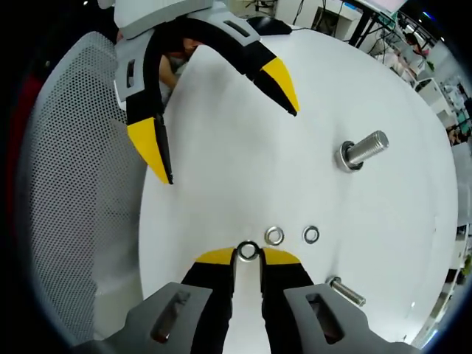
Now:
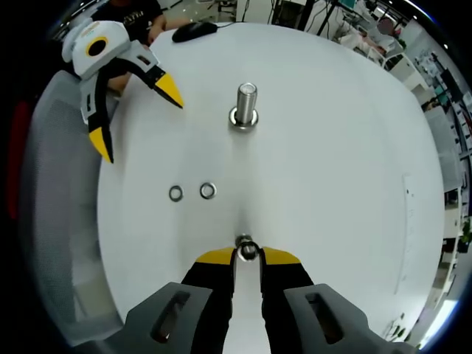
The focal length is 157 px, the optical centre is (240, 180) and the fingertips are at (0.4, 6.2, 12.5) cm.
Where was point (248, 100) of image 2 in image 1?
[375, 148]
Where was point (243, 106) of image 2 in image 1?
[361, 149]
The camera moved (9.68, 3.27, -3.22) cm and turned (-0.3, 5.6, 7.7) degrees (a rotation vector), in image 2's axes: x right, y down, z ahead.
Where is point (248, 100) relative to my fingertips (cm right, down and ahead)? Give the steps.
Match in image 1: (375, 148)
Lens distortion: too large to triangulate
Depth by eye ≈ 13.5 cm
Right of the camera ≈ 0.7 cm
Down from the camera ≈ -7.6 cm
Offset = (right, down, depth) - fingertips = (0.7, -7.6, 13.5) - (0.4, 6.2, 12.5) = (0.3, -13.8, 1.0) cm
Between the fingers? no
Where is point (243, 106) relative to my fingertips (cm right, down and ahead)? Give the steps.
Match in image 1: (361, 149)
Lens distortion: too large to triangulate
Depth by eye ≈ 14.7 cm
Right of the camera ≈ 0.2 cm
Down from the camera ≈ -7.6 cm
Offset = (right, down, depth) - fingertips = (0.2, -7.6, 14.7) - (0.4, 6.2, 12.5) = (-0.2, -13.8, 2.2) cm
Between the fingers? no
